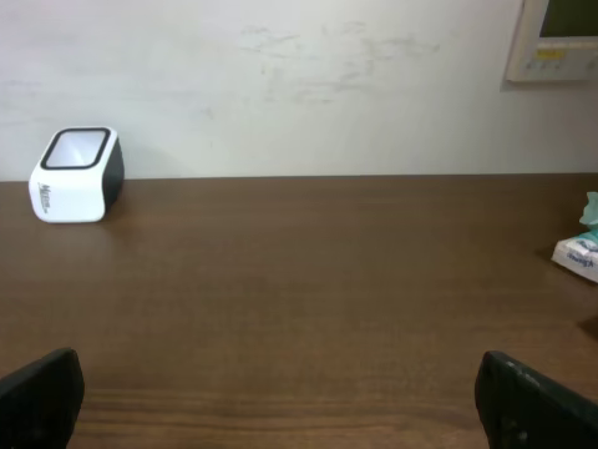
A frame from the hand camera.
The z-distance from the camera to point <97, 242> is 45.6 cm.
The z-distance from the camera to point <579, 64> is 55.4 cm.
Comparing how far point <323, 100> and point <241, 230> are from the camera, the farther is point <323, 100>.
Of point <431, 196> and point <332, 250>, the one farther from the camera is point <431, 196>.
Relative to the camera, point <189, 427> sits at a depth of 26.4 cm.
